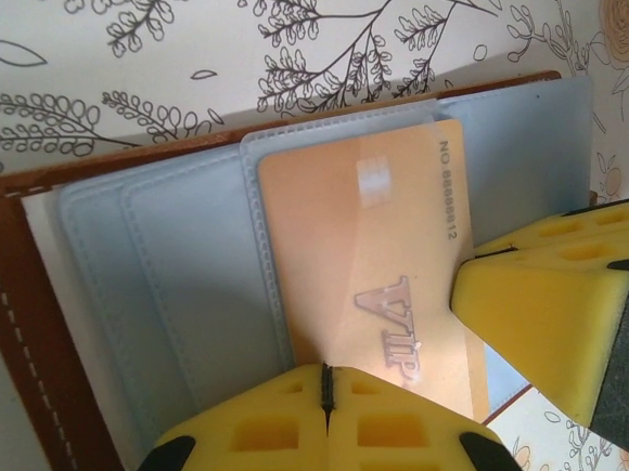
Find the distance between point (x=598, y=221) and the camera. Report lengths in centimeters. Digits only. 11.0
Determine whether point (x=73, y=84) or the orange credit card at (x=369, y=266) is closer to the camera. point (x=73, y=84)
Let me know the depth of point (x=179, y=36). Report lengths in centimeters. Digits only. 7.7
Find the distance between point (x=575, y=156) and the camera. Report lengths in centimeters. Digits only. 13.5
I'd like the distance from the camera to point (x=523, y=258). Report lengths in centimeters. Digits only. 9.9
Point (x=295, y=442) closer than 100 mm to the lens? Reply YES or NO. YES.
